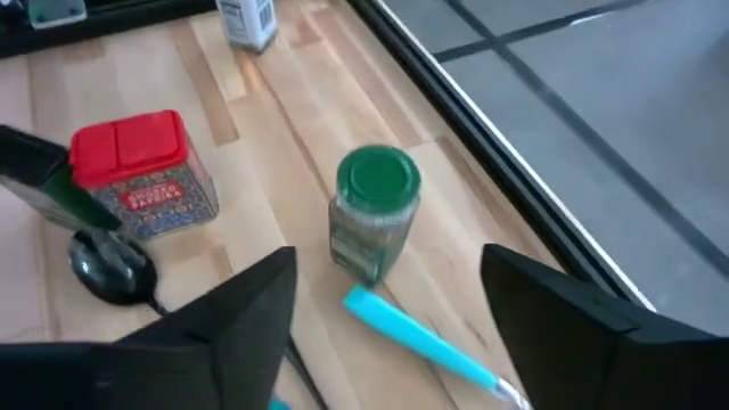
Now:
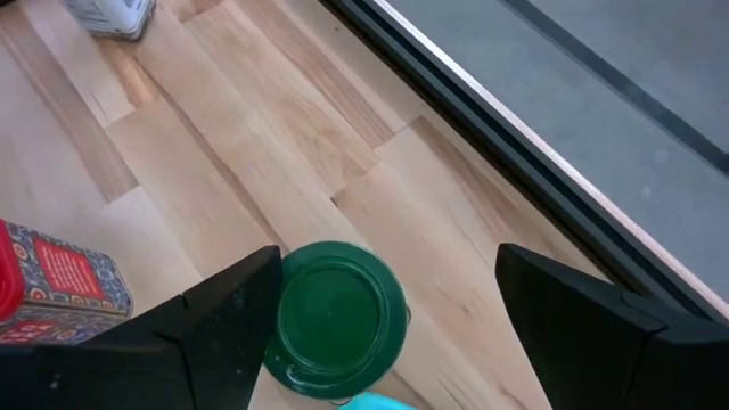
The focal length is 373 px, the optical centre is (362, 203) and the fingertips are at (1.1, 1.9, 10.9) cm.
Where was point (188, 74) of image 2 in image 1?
[288, 80]
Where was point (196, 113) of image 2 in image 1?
[288, 104]
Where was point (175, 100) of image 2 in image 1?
[276, 94]
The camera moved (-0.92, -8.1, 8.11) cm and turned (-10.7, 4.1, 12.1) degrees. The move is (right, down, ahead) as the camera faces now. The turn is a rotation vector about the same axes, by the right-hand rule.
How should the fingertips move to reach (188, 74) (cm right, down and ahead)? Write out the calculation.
Match in image 1: (288, 80)
Lens distortion: small
With the camera's turn undone = (288, 80) rotated by (10.7, -4.1, -12.1) degrees = (218, 18)
Parallax in y = 18 - 74 = -56 px
Pixels from centre = 18 - 203 = -185 px
Depth = (focal length × move down - pixels from centre × move ahead) / parallax = (373 × (-8.1) - (-185) × 8.11) / (-56) = (-3021.3 - (-1500.35)) / (-56) = -1520.95 / (-56) = 27.2 cm
Right of the camera ≈ -12.8 cm
Down from the camera ≈ -9.4 cm
From the fingertips = (right, down, depth) - fingertips = (-12.8, -9.4, 27.2) - (1.1, 1.9, 10.9) = (-13.9, -11.3, 16.3) cm
If I closed now, would that point be between the fingertips? no
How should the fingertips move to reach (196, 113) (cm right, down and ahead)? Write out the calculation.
Match in image 1: (288, 104)
Lens distortion: small
With the camera's turn undone = (288, 104) rotated by (10.7, -4.1, -12.1) degrees = (225, 45)
Parallax in y = 45 - 113 = -68 px
Pixels from centre = 45 - 203 = -158 px
Depth = (focal length × move down - pixels from centre × move ahead) / parallax = (373 × (-8.1) - (-158) × 8.11) / (-68) = (-3021.3 - (-1281.38)) / (-68) = -1739.92 / (-68) = 25.6 cm
Right of the camera = (x - centre x) × depth / focal length = (196 - 362) × 25.6 / 373 = -11.4 cm
Down from the camera = (y - centre y) × depth / focal length = (113 - 203) × 25.6 / 373 = -6.2 cm
From the fingertips = (right, down, depth) - fingertips = (-11.4, -6.2, 25.6) - (1.1, 1.9, 10.9) = (-12.5, -8.1, 14.7) cm
If I closed now, would that point be between the fingertips? no
